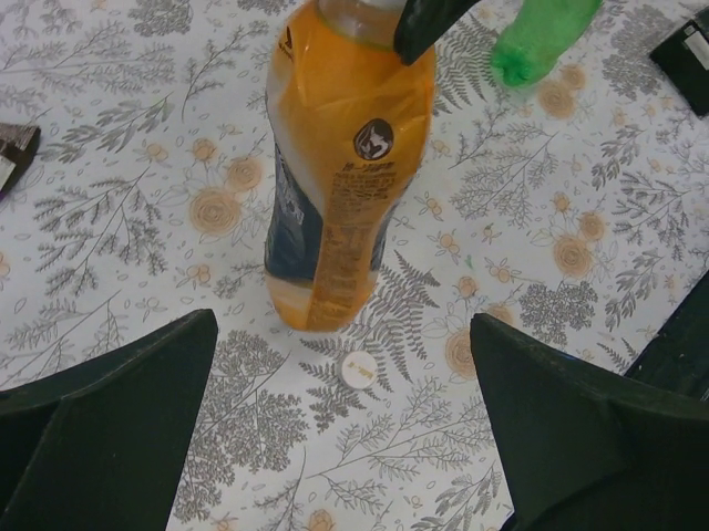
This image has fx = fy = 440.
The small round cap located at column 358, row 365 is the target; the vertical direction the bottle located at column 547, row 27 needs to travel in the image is down.
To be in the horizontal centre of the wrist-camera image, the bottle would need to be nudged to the left.
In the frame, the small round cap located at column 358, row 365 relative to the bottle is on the left.
